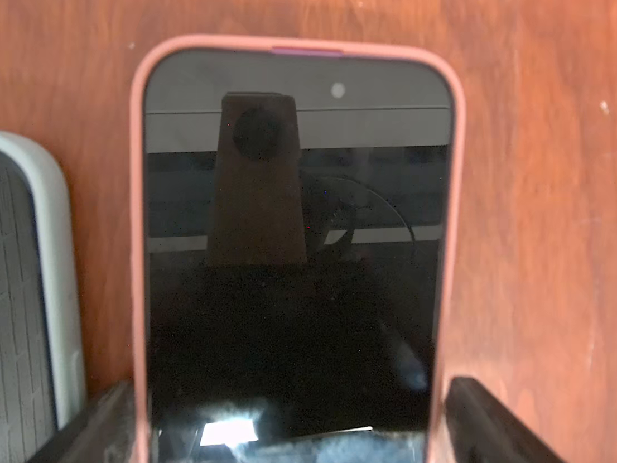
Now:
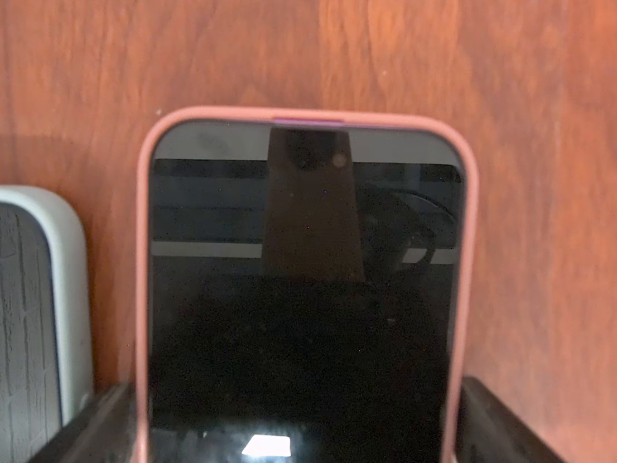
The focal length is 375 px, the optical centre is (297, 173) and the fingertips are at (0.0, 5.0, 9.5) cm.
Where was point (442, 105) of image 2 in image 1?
[415, 36]
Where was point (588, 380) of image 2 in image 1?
[547, 287]
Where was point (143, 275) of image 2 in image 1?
[139, 239]
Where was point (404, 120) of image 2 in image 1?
[399, 51]
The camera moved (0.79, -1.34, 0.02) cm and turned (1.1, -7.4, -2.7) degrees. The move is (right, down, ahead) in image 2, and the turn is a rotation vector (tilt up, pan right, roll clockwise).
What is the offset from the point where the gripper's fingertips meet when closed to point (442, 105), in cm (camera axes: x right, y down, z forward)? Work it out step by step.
Match in image 1: (415, 36)
Lens distortion: small
Corrected for the turn = (415, 36) rotated by (-1.1, 7.4, 2.7) degrees = (476, 44)
Parallax in y = 44 - 105 = -61 px
Pixels from centre = 44 - 173 = -129 px
Depth = (focal length * move down - pixels from centre * move ahead) / parallax = (375 * (-1.34) - (-129) * 0.02) / (-61) = (-502.5 - (-2.58)) / (-61) = -499.92 / (-61) = 8.2 cm
Right of the camera = (x - centre x) * depth / focal length = (442 - 297) * 8.2 / 375 = 3.2 cm
Down from the camera = (y - centre y) * depth / focal length = (105 - 173) * 8.2 / 375 = -1.5 cm
From the fingertips = (right, down, depth) - fingertips = (3.2, -1.5, 8.2) - (0.0, 5.0, 9.5) = (3.2, -6.5, -1.3) cm
Is that point where the fingertips would close? no
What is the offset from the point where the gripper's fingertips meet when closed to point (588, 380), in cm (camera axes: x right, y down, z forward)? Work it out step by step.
Match in image 1: (547, 287)
Lens distortion: small, but non-square pixels can throw off triangulation
Estimated depth: about 9.3 cm
Right of the camera: about 7.3 cm
Down from the camera: about 4.8 cm
From the fingertips = (right, down, depth) - fingertips = (7.3, 4.8, 9.3) - (0.0, 5.0, 9.5) = (7.3, -0.2, -0.2) cm
Is that point where the fingertips would close? no
